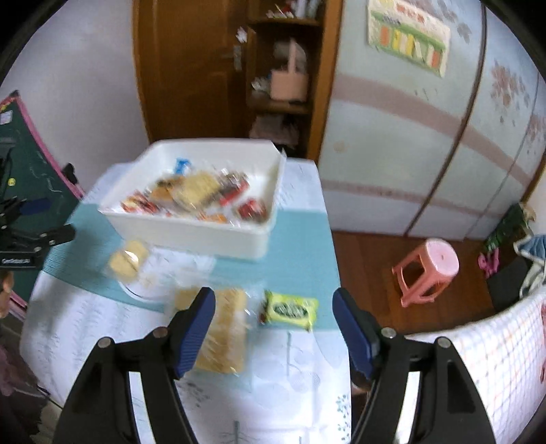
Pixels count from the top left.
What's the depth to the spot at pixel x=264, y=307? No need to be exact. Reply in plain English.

Close to 0.27m.

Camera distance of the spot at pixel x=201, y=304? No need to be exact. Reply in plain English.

About 0.10m.

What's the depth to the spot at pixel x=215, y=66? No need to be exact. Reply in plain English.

Close to 1.01m.

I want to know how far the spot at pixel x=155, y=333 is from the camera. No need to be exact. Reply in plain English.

Depth: 0.07m.

